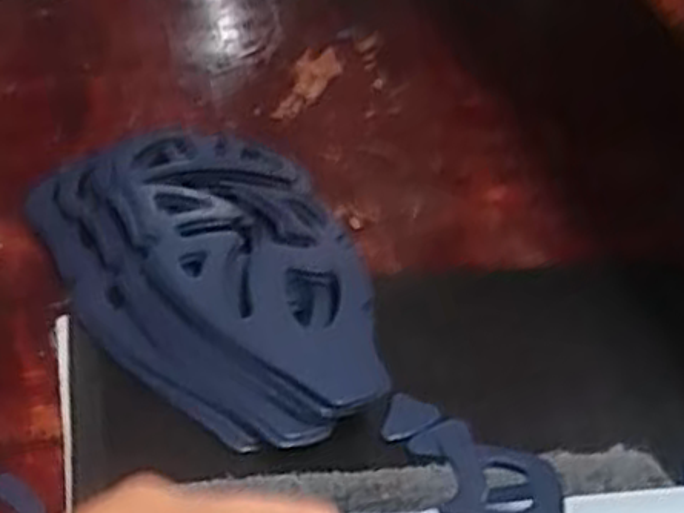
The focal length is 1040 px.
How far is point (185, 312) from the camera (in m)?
0.527
